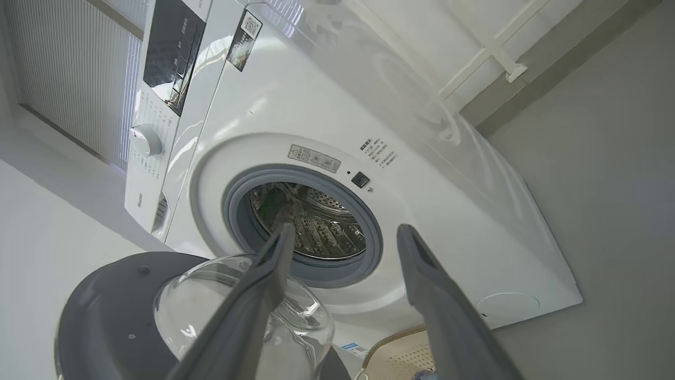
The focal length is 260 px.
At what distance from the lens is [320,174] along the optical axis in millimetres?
414

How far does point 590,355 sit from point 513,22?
0.986m

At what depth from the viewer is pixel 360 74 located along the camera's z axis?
37.1 centimetres

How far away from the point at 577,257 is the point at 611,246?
2.29 inches

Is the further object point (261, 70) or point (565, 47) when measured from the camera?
point (565, 47)

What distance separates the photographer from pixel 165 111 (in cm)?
40.4

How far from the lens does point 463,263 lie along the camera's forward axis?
0.432 metres

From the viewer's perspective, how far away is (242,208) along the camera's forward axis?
55.6 centimetres

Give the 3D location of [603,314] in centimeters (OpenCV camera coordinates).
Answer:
(44.0, 20.5, 40.5)

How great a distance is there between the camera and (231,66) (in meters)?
0.329

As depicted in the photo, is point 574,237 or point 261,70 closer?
point 261,70

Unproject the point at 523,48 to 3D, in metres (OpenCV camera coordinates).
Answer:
(0.719, -0.537, 0.973)

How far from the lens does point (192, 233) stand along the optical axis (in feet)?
1.853

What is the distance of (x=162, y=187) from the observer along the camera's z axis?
514 millimetres

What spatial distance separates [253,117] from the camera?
14.24 inches

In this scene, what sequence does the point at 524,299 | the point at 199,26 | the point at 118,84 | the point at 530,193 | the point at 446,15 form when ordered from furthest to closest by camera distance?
the point at 118,84 → the point at 446,15 → the point at 530,193 → the point at 524,299 → the point at 199,26

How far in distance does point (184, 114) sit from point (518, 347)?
0.720m

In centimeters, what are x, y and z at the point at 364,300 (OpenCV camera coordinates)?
(6.6, 25.3, 59.6)

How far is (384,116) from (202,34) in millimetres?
248

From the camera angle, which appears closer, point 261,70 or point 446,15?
point 261,70

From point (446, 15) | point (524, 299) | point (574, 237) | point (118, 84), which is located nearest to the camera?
point (524, 299)

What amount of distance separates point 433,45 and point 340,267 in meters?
0.903

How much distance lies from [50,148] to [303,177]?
242.4cm
